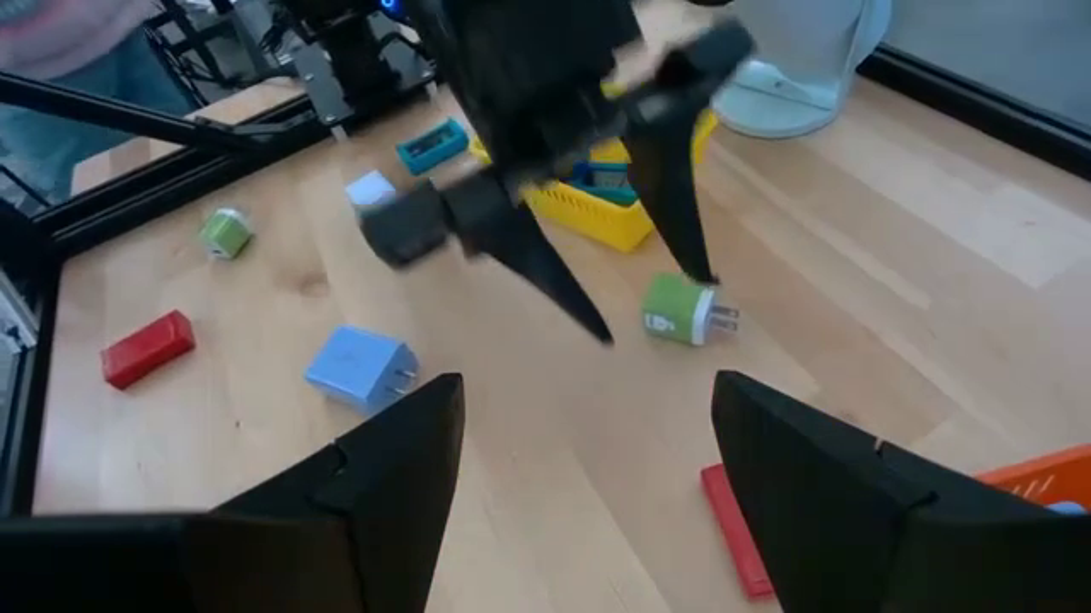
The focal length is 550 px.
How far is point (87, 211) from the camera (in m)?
0.553
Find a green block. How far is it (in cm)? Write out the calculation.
Pixel: (225, 232)
Opposite edges: (208, 251), (242, 217)
Span in pixels = √((242 - 208)² + (251 - 217)²) = 48 px
True span ≈ 4.0 cm
Depth = focal length × true span / span in pixels = 550 × 4.0 / 48 = 45.8 cm
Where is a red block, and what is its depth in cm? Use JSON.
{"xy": [161, 341], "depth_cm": 42.0}
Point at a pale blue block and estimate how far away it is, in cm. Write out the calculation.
Pixel: (362, 365)
Opposite edges: (345, 403), (382, 336)
Span in pixels = √((382 - 345)² + (403 - 336)²) = 77 px
True span ≈ 4.8 cm
Depth = focal length × true span / span in pixels = 550 × 4.8 / 77 = 34.3 cm
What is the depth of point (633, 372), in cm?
34.2
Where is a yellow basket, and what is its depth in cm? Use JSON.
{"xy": [616, 223], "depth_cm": 37.5}
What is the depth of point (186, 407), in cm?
39.6
